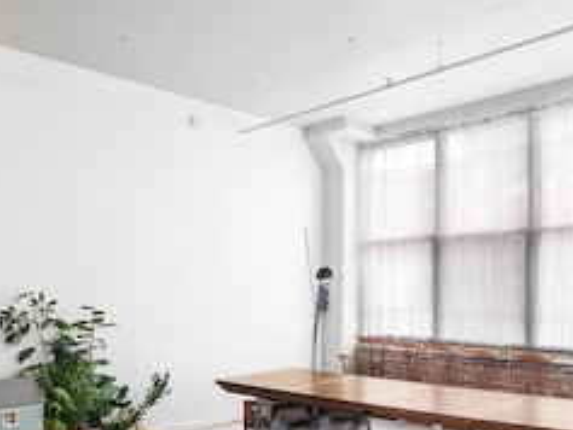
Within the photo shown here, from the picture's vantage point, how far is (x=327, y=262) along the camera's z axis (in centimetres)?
814

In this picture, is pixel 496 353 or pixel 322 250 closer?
pixel 496 353

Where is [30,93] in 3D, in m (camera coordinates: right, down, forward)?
(-2.32, -1.06, 5.91)

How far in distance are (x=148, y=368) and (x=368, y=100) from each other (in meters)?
3.90

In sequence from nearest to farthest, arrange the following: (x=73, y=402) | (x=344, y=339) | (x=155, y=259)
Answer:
(x=73, y=402), (x=155, y=259), (x=344, y=339)

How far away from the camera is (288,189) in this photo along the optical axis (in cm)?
793

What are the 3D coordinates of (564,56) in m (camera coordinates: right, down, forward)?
(2.62, -1.43, 5.67)

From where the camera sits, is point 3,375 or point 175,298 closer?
point 3,375

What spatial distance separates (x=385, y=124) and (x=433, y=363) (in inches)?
131

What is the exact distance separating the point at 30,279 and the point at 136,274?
1052mm

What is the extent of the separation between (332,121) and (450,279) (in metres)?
2.52

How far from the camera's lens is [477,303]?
22.3 ft

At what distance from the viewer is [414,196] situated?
7.70 m

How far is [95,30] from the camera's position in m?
5.35

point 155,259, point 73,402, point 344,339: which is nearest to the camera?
point 73,402

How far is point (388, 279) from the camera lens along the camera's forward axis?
25.7 ft

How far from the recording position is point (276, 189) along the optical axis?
25.6ft

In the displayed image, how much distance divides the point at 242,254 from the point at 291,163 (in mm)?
1463

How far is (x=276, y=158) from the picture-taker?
785 centimetres

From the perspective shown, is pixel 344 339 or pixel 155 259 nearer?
pixel 155 259

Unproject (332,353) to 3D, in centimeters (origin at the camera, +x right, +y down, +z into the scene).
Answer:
(65, 192, 788)

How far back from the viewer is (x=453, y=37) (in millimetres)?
5321

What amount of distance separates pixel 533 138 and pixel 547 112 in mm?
303
